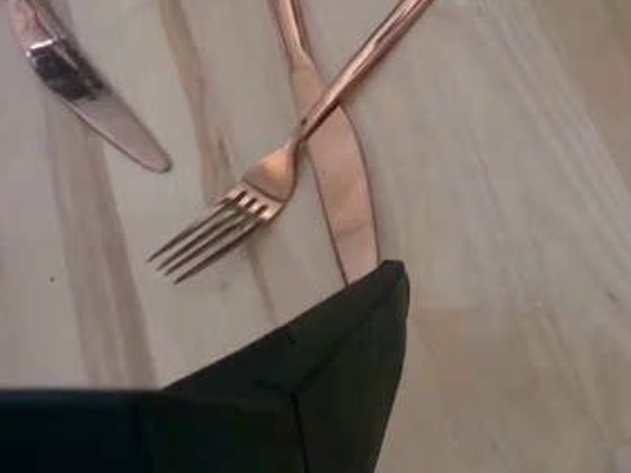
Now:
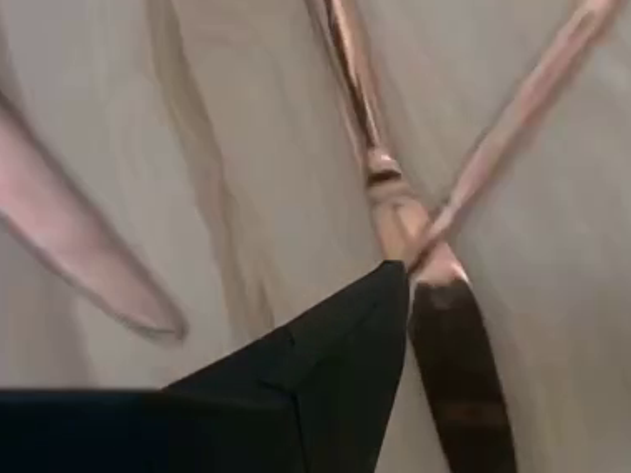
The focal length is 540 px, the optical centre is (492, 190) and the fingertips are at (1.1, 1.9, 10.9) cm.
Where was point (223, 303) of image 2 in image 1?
[196, 150]
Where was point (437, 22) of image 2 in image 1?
out of view
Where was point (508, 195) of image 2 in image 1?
[385, 82]
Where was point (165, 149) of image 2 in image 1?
[164, 57]
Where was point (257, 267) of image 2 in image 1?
[219, 128]
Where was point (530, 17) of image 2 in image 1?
out of view
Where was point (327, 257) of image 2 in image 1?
[265, 121]
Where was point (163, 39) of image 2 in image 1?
out of view
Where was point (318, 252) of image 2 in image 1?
[259, 119]
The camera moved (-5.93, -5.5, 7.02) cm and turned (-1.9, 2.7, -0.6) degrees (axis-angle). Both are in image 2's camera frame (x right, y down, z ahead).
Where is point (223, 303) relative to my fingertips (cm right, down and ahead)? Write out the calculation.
In image 1: (196, 150)
Lens distortion: small
With the camera's turn undone = (196, 150) rotated by (1.9, -2.7, 0.6) degrees = (162, 127)
Shift in y = 127 - 303 = -176 px
Pixels from centre = 127 - 190 = -63 px
Depth = (focal length * move down - pixels from centre * move ahead) / shift = (540 * (-5.5) - (-63) * 7.02) / (-176) = (-2970 - (-442.26)) / (-176) = -2527.74 / (-176) = 14.4 cm
Right of the camera = (x - centre x) * depth / focal length = (223 - 492) * 14.4 / 540 = -7.2 cm
Down from the camera = (y - centre y) * depth / focal length = (303 - 190) * 14.4 / 540 = 3.0 cm
Offset = (right, down, depth) - fingertips = (-7.2, 3.0, 14.4) - (1.1, 1.9, 10.9) = (-8.3, 1.1, 3.5) cm
Would closing now pinch that exact spot? no
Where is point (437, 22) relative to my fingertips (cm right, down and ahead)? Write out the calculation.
In image 1: out of view, so can't triangulate
Estimated depth: about 16.1 cm
Right of the camera = (x - centre x) * depth / focal length = (437 - 492) * 16.1 / 540 = -1.6 cm
Down from the camera = (y - centre y) * depth / focal length = (22 - 190) * 16.1 / 540 = -5.0 cm
Offset = (right, down, depth) - fingertips = (-1.6, -5.0, 16.1) - (1.1, 1.9, 10.9) = (-2.7, -6.9, 5.2) cm
Would closing now pinch that exact spot? no
